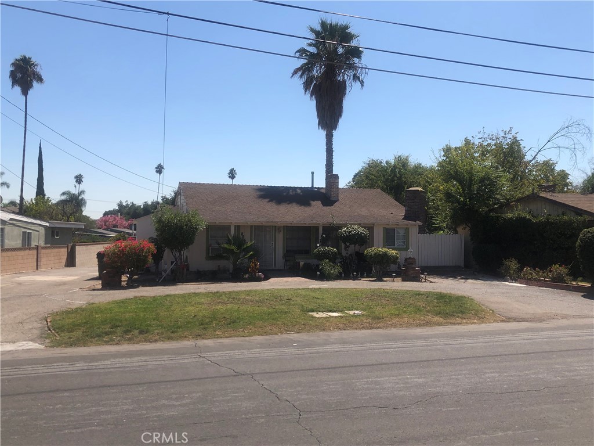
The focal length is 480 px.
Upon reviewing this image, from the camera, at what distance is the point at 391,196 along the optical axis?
123 ft

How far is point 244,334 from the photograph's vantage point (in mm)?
10055

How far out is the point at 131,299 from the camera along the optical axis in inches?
552

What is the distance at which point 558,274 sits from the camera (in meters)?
18.1

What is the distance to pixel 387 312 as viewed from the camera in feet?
41.0

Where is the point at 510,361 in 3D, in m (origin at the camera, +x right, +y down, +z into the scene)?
(3.41, 2.21, 7.70)

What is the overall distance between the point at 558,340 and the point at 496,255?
13538 mm

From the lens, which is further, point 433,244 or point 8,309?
point 433,244

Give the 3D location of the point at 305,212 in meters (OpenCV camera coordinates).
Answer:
(0.41, -0.49, 23.30)

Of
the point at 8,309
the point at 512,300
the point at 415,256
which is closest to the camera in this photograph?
the point at 8,309

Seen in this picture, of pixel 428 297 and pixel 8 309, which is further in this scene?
pixel 428 297

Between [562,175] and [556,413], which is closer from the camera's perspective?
[556,413]

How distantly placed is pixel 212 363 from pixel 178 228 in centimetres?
1163

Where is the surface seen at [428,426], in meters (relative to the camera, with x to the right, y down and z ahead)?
(1.38, 2.12, 5.03)

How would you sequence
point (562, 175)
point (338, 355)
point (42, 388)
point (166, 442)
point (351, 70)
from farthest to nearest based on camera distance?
point (562, 175)
point (351, 70)
point (338, 355)
point (42, 388)
point (166, 442)

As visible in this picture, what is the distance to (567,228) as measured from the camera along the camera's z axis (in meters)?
19.7

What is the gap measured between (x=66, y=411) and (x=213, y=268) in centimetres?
1593

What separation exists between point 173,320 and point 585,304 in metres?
12.0

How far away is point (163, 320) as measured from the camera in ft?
35.9

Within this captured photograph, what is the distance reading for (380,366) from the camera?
7.34 metres

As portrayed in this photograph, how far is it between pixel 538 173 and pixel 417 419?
116 feet

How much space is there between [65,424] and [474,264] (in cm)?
2223

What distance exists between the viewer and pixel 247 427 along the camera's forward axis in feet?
16.2
